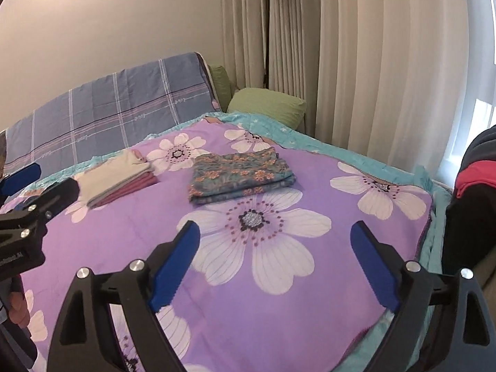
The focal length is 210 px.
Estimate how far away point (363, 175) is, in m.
0.50
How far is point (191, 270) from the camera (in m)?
0.26
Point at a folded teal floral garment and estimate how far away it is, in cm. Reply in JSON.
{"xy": [240, 174], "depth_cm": 44.0}
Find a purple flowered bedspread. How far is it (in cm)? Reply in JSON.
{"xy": [274, 325], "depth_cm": 20.3}
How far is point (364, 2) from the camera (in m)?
0.67
